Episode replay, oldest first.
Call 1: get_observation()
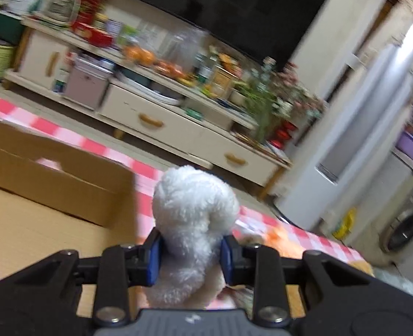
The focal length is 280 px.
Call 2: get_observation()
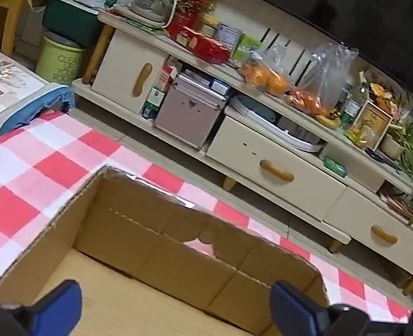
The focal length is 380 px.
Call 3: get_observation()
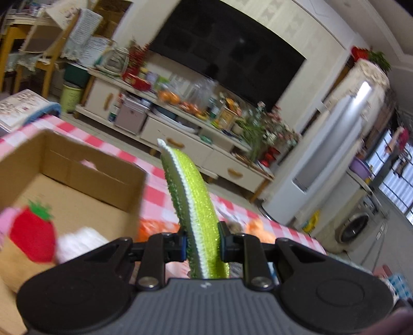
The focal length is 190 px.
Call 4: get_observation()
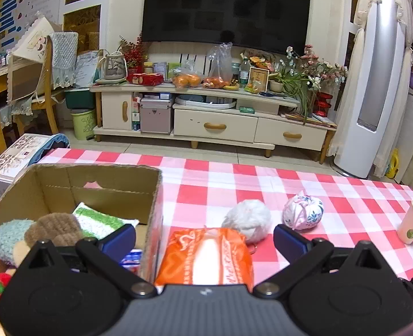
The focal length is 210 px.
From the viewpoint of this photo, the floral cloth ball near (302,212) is 0.3 m away.
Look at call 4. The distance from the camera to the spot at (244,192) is 0.4 m.
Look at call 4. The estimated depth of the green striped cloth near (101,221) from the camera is 0.2 m.
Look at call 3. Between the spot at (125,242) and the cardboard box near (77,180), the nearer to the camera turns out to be the spot at (125,242).
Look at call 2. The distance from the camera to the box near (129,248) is 0.3 m.
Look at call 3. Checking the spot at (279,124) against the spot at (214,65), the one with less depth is the spot at (214,65).
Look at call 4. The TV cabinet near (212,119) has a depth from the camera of 1.2 m.
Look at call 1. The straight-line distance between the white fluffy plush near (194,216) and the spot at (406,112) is 1.7 m.
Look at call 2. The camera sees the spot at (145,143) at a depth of 1.5 m.
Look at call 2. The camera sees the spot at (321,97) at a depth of 1.3 m.
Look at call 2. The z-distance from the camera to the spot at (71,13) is 1.4 m.
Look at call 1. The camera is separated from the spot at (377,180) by 1.8 m.
